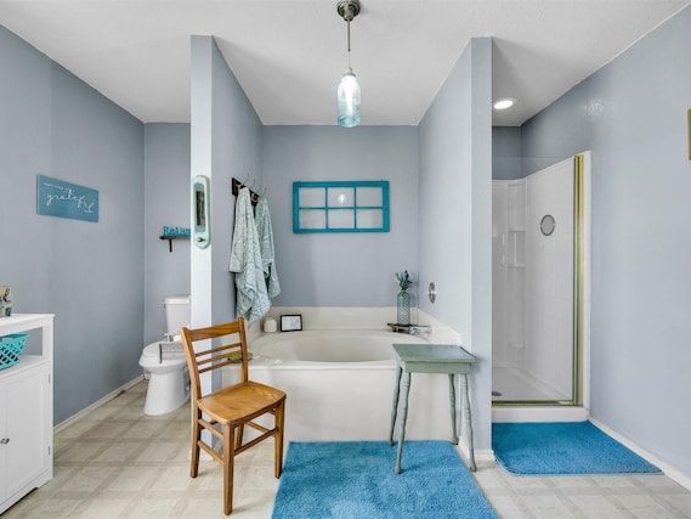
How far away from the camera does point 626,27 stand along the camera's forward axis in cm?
177

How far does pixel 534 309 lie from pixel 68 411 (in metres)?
3.70

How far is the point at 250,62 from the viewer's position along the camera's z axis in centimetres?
208

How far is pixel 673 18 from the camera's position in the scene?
1692mm

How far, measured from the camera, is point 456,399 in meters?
1.96

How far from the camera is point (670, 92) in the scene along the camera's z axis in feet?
5.62

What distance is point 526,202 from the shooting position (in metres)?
2.94

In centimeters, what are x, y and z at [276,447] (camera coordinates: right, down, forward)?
(-36, 98, 168)

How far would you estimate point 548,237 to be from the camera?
271 centimetres

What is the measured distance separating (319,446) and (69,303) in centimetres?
197

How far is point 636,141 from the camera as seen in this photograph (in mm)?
1907

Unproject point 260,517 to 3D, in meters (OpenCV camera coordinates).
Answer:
(-0.38, 1.15, 1.44)

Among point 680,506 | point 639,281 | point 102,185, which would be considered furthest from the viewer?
point 102,185

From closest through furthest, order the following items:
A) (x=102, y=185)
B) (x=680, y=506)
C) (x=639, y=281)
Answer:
(x=680, y=506), (x=639, y=281), (x=102, y=185)

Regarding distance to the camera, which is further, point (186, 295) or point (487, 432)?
point (186, 295)

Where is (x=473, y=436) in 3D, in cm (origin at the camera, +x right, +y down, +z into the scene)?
(70, 98, 180)

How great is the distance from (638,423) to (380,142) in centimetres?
276

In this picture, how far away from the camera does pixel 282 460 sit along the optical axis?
5.81 ft

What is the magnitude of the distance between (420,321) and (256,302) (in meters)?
1.51

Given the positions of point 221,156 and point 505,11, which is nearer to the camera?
point 505,11

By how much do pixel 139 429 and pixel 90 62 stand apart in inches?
96.0

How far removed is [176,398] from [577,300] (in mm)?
3035
